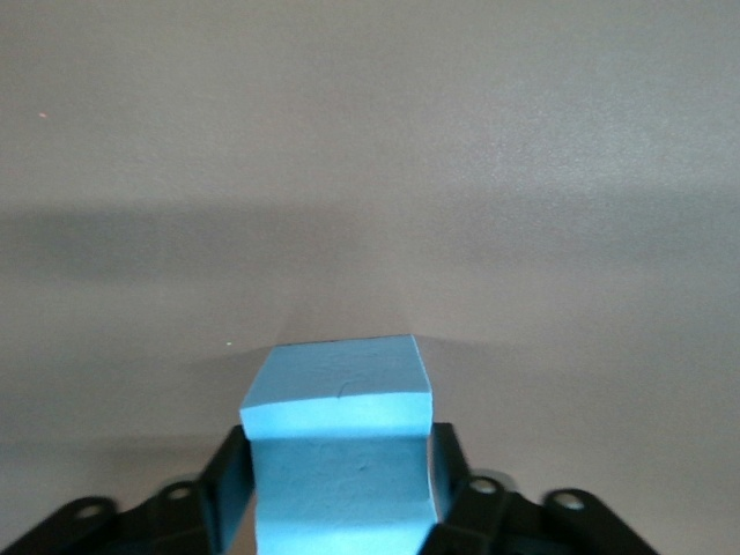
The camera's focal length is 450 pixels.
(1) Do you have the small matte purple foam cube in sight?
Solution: no
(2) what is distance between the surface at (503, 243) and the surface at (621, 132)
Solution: approx 6.4 centimetres
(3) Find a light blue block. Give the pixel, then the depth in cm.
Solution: (338, 463), 14.2 centimetres
